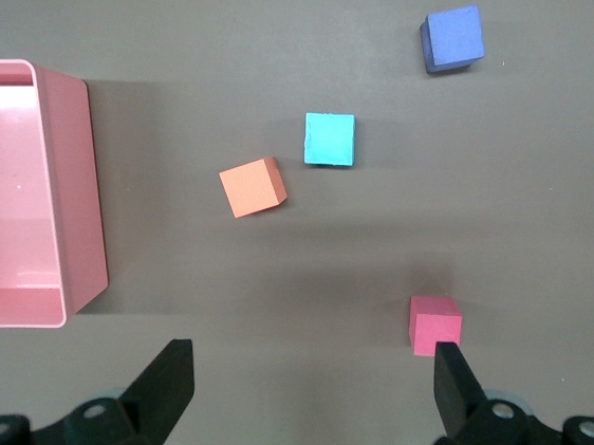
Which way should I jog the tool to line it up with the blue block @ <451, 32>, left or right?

right

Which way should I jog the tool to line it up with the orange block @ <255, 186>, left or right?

left

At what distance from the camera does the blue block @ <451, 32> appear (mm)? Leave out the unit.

468

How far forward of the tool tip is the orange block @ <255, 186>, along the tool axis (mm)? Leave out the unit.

348

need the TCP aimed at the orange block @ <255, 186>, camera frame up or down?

up

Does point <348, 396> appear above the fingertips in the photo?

no

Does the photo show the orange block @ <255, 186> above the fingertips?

yes

